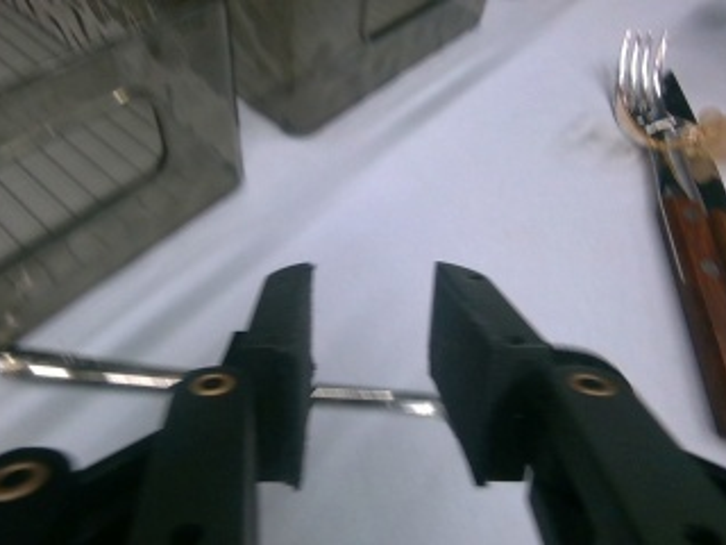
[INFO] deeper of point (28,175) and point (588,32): point (588,32)
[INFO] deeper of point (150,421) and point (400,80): point (400,80)
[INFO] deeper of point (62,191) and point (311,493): point (62,191)
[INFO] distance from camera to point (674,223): 200 mm
